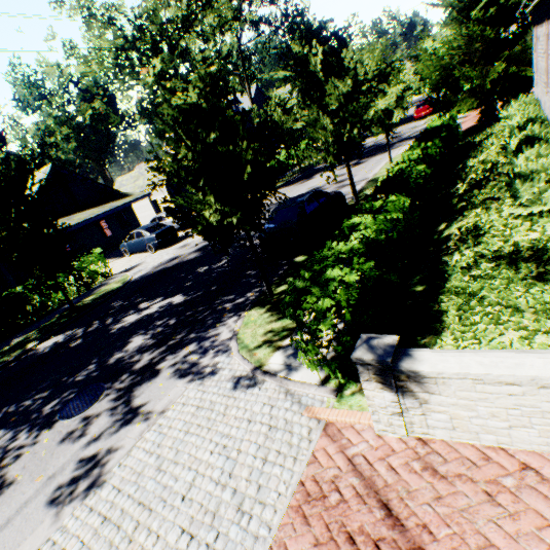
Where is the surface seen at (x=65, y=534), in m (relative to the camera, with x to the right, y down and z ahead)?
(-3.06, 3.77, 4.51)

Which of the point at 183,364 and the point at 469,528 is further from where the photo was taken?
the point at 183,364

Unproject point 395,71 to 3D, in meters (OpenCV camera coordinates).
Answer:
(5.91, -10.11, 17.02)

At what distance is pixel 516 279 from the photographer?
5.58 m

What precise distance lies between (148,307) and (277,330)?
6498mm

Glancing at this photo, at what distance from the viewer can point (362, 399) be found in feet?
16.6

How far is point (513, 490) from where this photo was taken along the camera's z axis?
322cm

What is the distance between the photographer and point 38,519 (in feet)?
16.0

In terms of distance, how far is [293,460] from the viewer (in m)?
4.57

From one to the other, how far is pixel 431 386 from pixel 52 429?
774 cm

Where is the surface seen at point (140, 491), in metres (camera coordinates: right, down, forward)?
(-2.04, 3.27, 4.76)

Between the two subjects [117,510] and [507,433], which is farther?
[117,510]

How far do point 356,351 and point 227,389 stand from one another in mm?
3297

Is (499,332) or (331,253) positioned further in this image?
(331,253)

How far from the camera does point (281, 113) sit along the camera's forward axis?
30.8 metres

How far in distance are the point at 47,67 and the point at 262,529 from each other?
29.1m

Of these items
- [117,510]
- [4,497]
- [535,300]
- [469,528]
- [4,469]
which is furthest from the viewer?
[4,469]

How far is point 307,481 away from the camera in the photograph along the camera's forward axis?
166 inches

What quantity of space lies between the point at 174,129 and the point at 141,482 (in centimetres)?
625

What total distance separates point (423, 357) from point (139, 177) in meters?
40.0

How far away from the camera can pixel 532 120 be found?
9435 mm

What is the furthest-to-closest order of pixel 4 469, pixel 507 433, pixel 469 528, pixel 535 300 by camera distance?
pixel 4 469 > pixel 535 300 > pixel 507 433 > pixel 469 528

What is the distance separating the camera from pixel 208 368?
720cm
